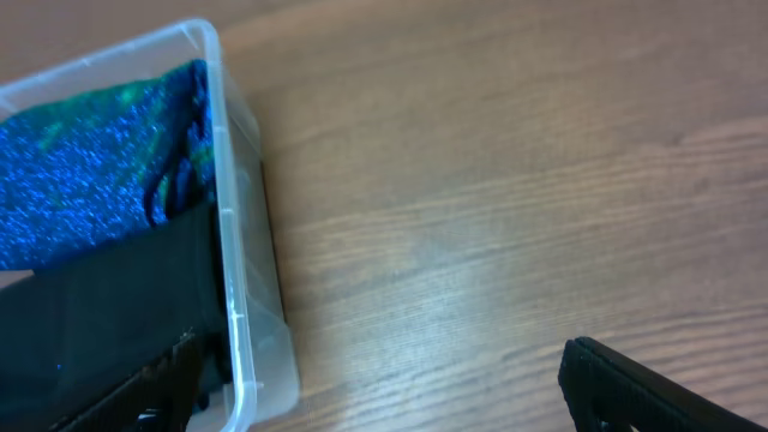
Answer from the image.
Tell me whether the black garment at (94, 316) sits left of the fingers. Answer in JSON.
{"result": true}

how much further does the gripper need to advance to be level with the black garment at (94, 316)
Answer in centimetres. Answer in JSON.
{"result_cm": 14.4}

